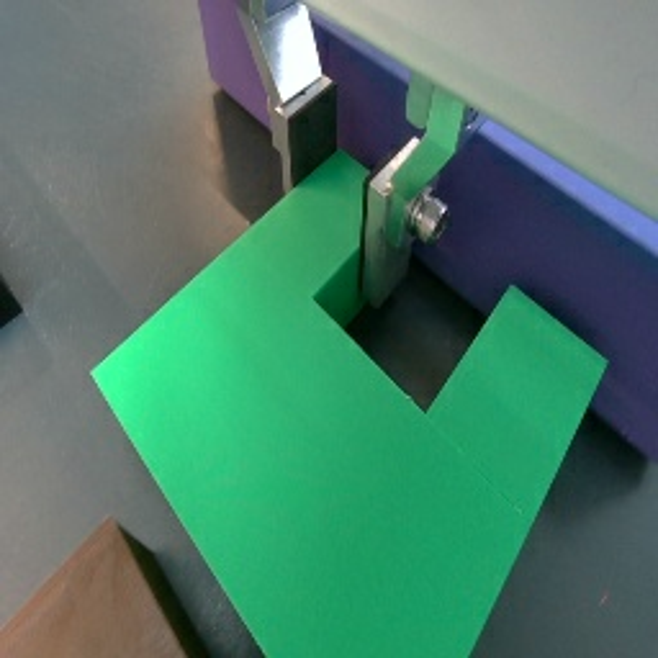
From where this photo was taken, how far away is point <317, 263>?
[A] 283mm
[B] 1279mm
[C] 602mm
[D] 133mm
[D]
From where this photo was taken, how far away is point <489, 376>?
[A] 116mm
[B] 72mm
[A]
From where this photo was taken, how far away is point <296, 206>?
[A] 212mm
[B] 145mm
[B]
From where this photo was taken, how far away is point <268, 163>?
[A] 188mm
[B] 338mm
[A]
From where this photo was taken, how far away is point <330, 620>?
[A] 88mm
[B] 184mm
[A]
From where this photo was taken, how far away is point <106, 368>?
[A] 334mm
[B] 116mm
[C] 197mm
[B]
